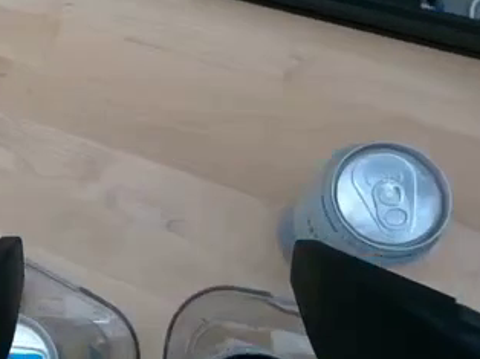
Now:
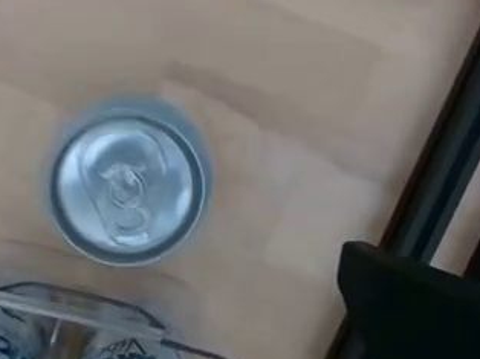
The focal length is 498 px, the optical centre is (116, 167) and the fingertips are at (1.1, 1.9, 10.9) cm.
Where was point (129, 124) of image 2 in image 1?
[383, 149]
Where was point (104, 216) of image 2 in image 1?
[374, 213]
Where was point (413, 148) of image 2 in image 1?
out of view
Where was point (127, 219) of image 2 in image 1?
[393, 215]
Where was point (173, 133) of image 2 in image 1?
[416, 155]
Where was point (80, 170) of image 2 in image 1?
[352, 179]
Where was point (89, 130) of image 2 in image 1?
[352, 156]
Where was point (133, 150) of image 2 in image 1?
[389, 165]
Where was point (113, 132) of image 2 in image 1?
[370, 154]
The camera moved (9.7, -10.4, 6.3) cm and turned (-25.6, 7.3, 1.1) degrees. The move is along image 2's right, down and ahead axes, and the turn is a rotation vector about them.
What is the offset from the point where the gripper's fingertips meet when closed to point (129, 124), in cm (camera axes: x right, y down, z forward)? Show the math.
Same point in image 1: (383, 149)
Lens distortion: small
Without the rotation = (383, 149) rotated by (25.6, -7.3, -1.1) degrees = (330, -91)
Parallax in y = -91 - 124 = -215 px
Pixels from centre = -91 - 167 = -258 px
Depth = (focal length × move down - pixels from centre × move ahead) / parallax = (498 × (-10.4) - (-258) × 6.3) / (-215) = (-5179.2 - (-1625.4)) / (-215) = -3553.8 / (-215) = 16.5 cm
Right of the camera = (x - centre x) × depth / focal length = (129 - 116) × 16.5 / 498 = 0.4 cm
Down from the camera = (y - centre y) × depth / focal length = (124 - 167) × 16.5 / 498 = -1.4 cm
From the fingertips = (right, down, depth) - fingertips = (0.4, -1.4, 16.5) - (1.1, 1.9, 10.9) = (-0.7, -3.3, 5.6) cm
If I closed now, would that point be between the fingertips? no
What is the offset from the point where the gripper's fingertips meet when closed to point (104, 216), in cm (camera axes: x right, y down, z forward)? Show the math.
Same point in image 1: (374, 213)
Lens distortion: small
Without the rotation = (374, 213) rotated by (25.6, -7.3, -1.1) degrees = (309, -18)
Parallax in y = -18 - 216 = -234 px
Pixels from centre = -18 - 167 = -185 px
Depth = (focal length × move down - pixels from centre × move ahead) / parallax = (498 × (-10.4) - (-185) × 6.3) / (-234) = (-5179.2 - (-1165.5)) / (-234) = -4013.7 / (-234) = 17.2 cm
Right of the camera = (x - centre x) × depth / focal length = (104 - 116) × 17.2 / 498 = -0.4 cm
Down from the camera = (y - centre y) × depth / focal length = (216 - 167) × 17.2 / 498 = 1.7 cm
From the fingertips = (right, down, depth) - fingertips = (-0.4, 1.7, 17.2) - (1.1, 1.9, 10.9) = (-1.5, -0.2, 6.3) cm
If I closed now, would that point be between the fingertips? no
